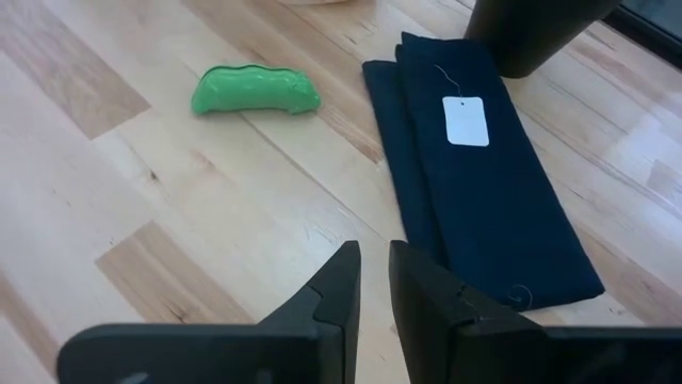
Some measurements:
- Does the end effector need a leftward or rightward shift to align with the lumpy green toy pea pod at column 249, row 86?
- Left, judging by the image.
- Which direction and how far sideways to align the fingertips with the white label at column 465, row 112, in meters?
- 0.094 meters to the right, roughly.
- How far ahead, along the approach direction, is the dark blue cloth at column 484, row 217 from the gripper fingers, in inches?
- Estimated 5.3 inches.
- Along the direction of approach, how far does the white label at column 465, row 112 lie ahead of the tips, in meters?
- Looks like 0.208 meters.
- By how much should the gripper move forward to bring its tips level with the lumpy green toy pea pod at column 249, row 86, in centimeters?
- 16.3 centimeters or so.
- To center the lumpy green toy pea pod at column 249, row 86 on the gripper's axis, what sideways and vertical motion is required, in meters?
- It's 0.077 meters to the left and 0.041 meters up.
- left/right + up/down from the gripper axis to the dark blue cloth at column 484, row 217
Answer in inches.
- In the gripper frame, pointing the fingers straight at the dark blue cloth at column 484, row 217 calls for a shift of 3.6 inches to the right and 1.9 inches down.
